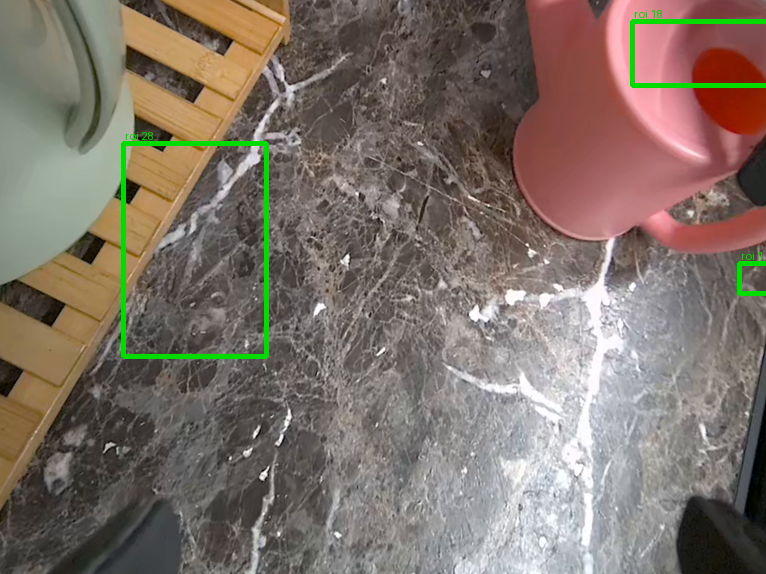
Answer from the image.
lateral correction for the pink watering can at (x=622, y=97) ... Right by 83 mm.
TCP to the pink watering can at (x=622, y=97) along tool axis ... 155 mm.
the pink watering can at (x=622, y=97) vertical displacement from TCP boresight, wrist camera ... Up by 34 mm.
